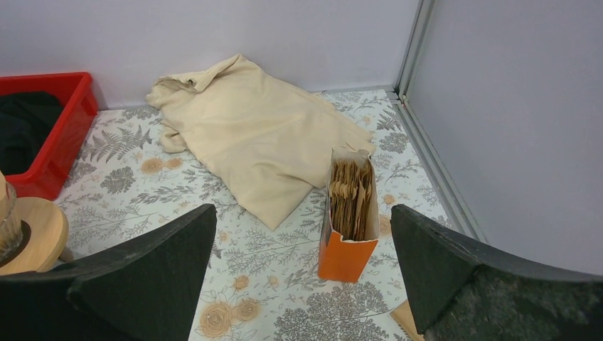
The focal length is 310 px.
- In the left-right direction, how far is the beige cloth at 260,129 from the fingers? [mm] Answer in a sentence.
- The left/right gap between the gripper fingers and the beige cloth at 260,129 measures 82mm to the left.
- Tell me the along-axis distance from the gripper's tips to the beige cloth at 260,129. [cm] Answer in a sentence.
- The forward distance from the fingertips along the gripper's pointing direction to the beige cloth at 260,129 is 35.2cm.
